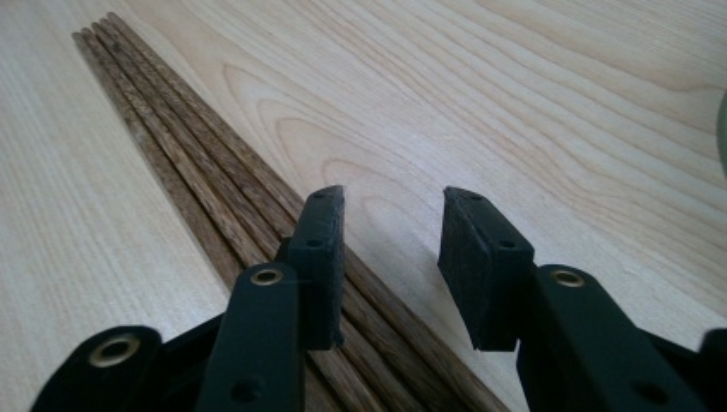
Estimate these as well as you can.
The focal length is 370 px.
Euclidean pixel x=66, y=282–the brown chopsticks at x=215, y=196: 54 millimetres
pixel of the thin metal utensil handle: no thin metal utensil handle visible
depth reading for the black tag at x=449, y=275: no black tag in view
